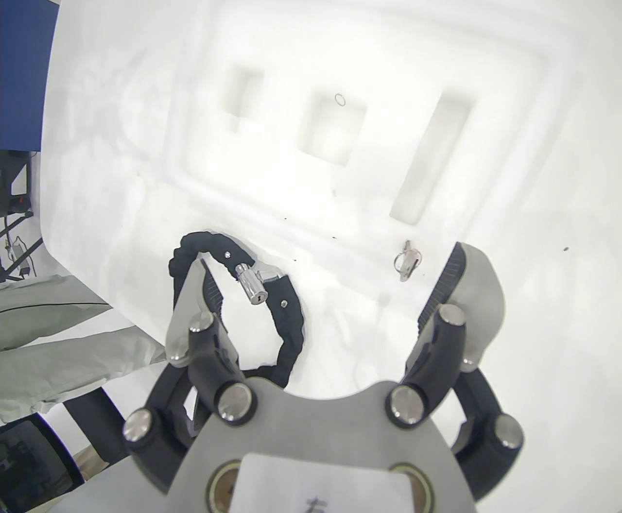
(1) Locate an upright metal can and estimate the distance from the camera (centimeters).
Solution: I can't tell, because I don't see any upright metal can.
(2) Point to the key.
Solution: (406, 259)
